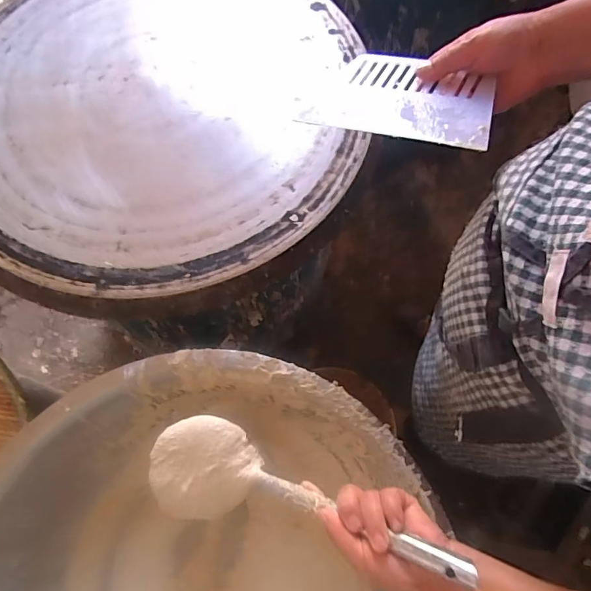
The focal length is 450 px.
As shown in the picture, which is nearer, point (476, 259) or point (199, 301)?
point (476, 259)

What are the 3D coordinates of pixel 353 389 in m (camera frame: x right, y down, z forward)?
(0.115, 0.189, 0.894)

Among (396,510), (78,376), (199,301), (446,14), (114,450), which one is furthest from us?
(78,376)

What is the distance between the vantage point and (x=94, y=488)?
0.616m

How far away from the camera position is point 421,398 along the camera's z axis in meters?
0.652

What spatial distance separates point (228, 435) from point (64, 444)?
22.3 cm

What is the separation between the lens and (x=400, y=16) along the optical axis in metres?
0.949

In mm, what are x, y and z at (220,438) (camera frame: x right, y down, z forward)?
(-83, 157, 482)

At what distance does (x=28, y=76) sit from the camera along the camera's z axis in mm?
659

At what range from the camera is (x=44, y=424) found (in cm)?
51.6

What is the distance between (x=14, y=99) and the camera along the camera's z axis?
641mm

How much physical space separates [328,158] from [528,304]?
1.280ft

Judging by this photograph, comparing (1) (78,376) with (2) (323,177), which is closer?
(2) (323,177)

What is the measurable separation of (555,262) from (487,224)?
0.153 metres

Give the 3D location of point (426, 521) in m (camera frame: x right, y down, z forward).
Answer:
(0.110, 0.190, 0.372)

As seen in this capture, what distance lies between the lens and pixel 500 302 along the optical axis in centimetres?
35.9

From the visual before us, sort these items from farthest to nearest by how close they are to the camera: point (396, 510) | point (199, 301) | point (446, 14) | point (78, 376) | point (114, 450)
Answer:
point (78, 376), point (446, 14), point (114, 450), point (199, 301), point (396, 510)

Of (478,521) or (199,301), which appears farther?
(478,521)

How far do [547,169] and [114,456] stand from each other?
61.5 centimetres

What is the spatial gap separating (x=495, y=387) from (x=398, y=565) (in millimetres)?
166

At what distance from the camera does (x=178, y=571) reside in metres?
0.602

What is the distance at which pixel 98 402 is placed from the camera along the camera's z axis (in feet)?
1.750

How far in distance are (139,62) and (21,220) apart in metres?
0.289
